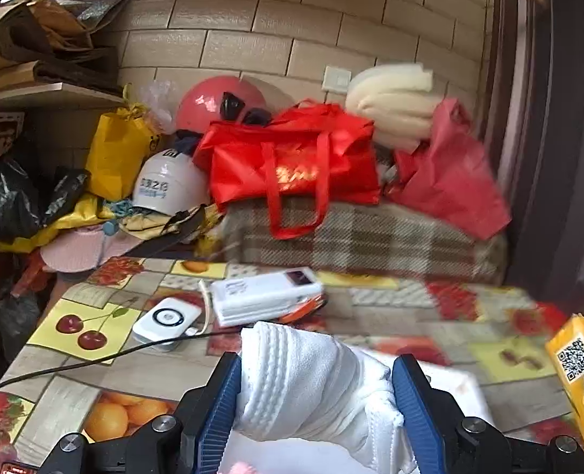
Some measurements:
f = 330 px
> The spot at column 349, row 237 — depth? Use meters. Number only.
0.760
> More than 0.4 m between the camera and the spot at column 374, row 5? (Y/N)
Y
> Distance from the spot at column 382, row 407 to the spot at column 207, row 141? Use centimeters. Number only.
70.3
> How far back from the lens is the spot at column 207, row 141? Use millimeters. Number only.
704
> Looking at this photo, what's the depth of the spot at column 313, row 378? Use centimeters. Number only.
9.4
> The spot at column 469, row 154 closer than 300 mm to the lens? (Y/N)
N
